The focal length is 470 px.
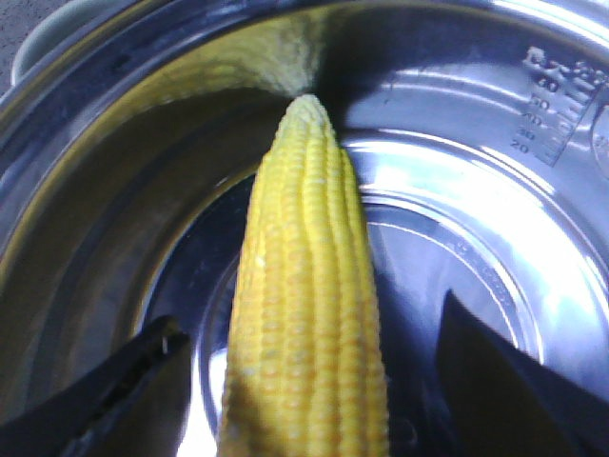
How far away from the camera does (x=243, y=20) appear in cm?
15.2

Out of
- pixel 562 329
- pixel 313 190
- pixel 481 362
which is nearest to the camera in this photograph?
pixel 481 362

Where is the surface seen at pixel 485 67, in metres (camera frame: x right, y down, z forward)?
(0.060, -0.049, 0.153)

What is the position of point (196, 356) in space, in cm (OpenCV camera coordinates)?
(-3.9, 5.2, 17.6)

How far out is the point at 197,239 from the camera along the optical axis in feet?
0.624

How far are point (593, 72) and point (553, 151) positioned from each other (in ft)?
0.103

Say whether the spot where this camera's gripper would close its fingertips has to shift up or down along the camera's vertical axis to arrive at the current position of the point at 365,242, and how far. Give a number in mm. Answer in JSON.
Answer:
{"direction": "up", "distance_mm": 24}

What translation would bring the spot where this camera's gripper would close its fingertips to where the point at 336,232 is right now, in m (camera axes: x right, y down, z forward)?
(0.007, -0.027, 0.021)

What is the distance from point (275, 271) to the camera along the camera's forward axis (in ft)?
0.579

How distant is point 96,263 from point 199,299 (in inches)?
1.57

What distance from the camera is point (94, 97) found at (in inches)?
5.95

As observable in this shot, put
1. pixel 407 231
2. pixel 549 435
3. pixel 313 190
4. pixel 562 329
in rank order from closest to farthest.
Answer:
pixel 549 435 → pixel 313 190 → pixel 562 329 → pixel 407 231

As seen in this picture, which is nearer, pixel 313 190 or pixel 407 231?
pixel 313 190

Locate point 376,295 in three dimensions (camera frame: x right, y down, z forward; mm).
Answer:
(31, 33, 196)

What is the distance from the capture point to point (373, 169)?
19.1 centimetres

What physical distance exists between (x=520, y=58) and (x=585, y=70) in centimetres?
1.9

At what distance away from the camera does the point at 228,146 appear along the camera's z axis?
0.186 m

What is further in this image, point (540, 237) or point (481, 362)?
point (540, 237)

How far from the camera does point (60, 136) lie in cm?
14.8

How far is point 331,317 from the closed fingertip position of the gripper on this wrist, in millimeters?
50

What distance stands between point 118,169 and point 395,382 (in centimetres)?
12.5

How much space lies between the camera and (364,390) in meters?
0.161

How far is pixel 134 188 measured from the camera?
0.574ft

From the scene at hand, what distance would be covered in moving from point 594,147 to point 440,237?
6.2 cm

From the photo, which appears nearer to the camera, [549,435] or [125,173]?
[549,435]

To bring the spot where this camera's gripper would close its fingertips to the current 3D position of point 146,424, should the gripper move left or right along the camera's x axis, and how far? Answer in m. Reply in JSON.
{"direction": "left", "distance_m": 0.033}

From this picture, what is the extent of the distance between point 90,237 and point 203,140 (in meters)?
0.054
